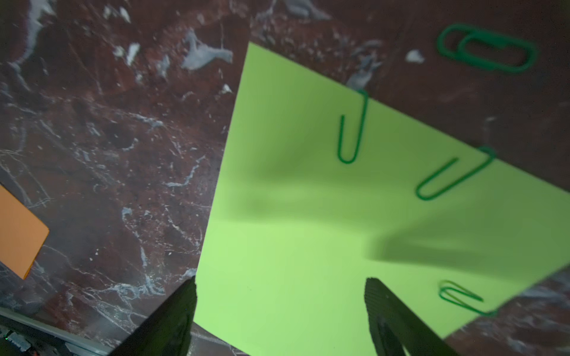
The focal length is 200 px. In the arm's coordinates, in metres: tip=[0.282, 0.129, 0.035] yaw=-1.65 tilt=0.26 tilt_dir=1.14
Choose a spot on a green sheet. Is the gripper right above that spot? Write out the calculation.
Green sheet: pixel (315, 224)
Where the gripper would land: (291, 249)
Offset right in the picture ≈ 0.013 m
Offset up in the picture ≈ 0.019 m
Picture right, in the arm's axes = (cos(yaw), sin(yaw)) = (cos(-1.65), sin(-1.65)) = (-0.079, -0.997)
Picture up, in the arm's axes = (-sin(yaw), cos(yaw)) = (0.997, -0.079)
Move = offset right × picture right + offset up × picture up = 0.013 × (-0.079, -0.997) + 0.019 × (0.997, -0.079) = (0.018, -0.014) m
New position = tip + move = (0.282, 0.129) + (0.018, -0.014) = (0.300, 0.115) m
Distance to move = √(0.018² + (-0.014)²) = 0.023 m
Lined up (within 0.02 m)? 0.023 ≥ 0.02, so no
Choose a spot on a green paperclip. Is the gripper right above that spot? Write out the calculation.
Green paperclip: pixel (479, 35)
Where the gripper would land: (291, 249)
Offset right in the picture ≈ 0.060 m
Offset up in the picture ≈ 0.098 m
Picture right, in the arm's axes = (cos(yaw), sin(yaw)) = (cos(-1.65), sin(-1.65)) = (-0.079, -0.997)
Picture up, in the arm's axes = (-sin(yaw), cos(yaw)) = (0.997, -0.079)
Move = offset right × picture right + offset up × picture up = 0.060 × (-0.079, -0.997) + 0.098 × (0.997, -0.079) = (0.093, -0.068) m
New position = tip + move = (0.282, 0.129) + (0.093, -0.068) = (0.375, 0.061) m
Distance to move = √(0.093² + (-0.068)²) = 0.115 m
Lined up (within 0.02 m)? 0.115 ≥ 0.02, so no
